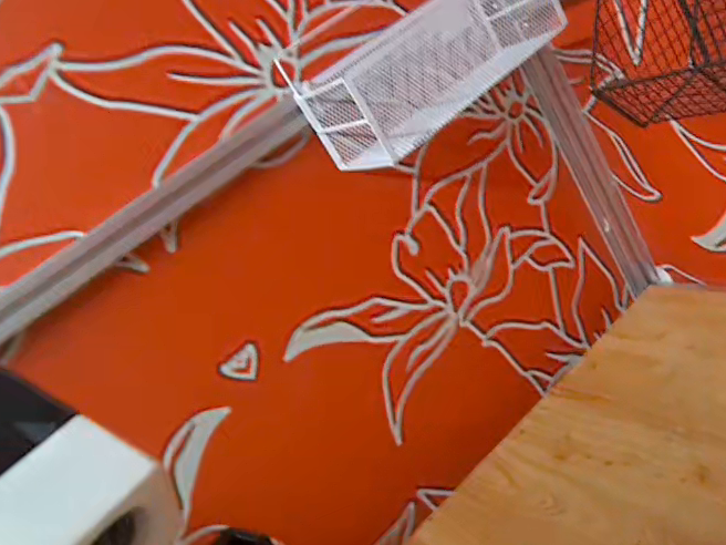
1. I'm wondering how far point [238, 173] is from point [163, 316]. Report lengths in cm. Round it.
15 cm
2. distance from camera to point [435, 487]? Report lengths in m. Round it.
0.90 m
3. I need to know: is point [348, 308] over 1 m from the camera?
no
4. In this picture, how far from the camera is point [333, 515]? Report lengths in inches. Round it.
34 in
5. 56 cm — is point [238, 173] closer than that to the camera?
no
